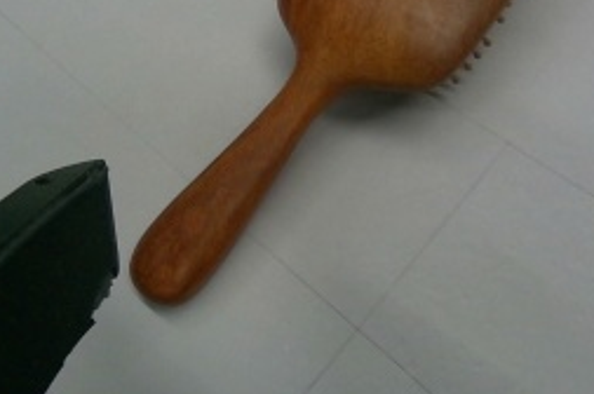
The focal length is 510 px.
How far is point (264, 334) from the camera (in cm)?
18.1
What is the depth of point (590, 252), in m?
0.180
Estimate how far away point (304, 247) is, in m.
0.193
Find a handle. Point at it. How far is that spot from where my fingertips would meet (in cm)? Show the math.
Where the fingertips would meet: at (358, 181), depth: about 11.2 cm
Handle: at (186, 242), depth: about 17.9 cm
Ahead = object depth - fingertip depth = 17.9 - 11.2 = 6.7 cm
Right of the fingertips: about -5.5 cm
Down from the fingertips: about 2.5 cm
Straight-line distance = sqrt(ahead^2 + right^2 + down^2) = sqrt(6.7^2 + (-5.5)^2 + 2.5^2) = 9.0 cm
